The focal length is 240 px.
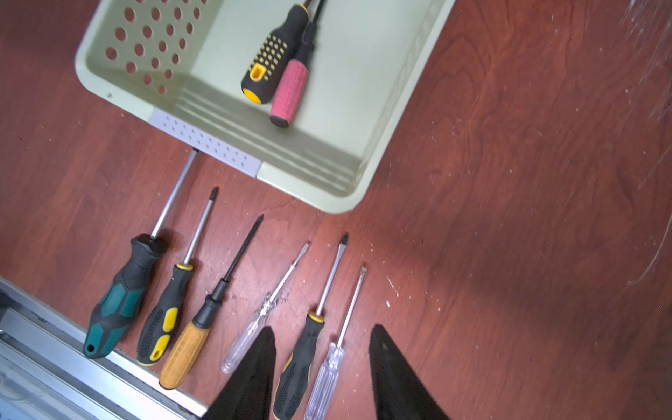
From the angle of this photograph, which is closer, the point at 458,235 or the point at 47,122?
the point at 458,235

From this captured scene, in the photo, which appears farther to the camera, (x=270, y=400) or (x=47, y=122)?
(x=47, y=122)

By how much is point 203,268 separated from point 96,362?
138 mm

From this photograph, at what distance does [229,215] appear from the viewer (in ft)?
0.750

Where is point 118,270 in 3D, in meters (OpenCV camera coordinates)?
(-0.204, 0.058, 0.231)

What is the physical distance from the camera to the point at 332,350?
211 millimetres

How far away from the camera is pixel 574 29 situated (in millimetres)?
224

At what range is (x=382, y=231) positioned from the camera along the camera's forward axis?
0.726 feet

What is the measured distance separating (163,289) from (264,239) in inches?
4.30

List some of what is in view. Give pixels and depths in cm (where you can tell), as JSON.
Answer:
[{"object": "clear handle", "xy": [327, 374]}, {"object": "black-and-yellow handle", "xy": [296, 368], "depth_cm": 20.0}]

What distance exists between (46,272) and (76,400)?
0.120 m

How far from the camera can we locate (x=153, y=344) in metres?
0.206

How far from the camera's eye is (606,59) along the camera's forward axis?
222mm

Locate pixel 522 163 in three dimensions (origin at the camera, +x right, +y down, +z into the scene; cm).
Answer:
(18.3, -3.8, 22.0)

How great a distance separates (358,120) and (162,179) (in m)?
0.200

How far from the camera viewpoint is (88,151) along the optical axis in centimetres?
23.8

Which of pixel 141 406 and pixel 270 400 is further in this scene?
pixel 141 406

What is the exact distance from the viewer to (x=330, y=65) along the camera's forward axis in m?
0.229
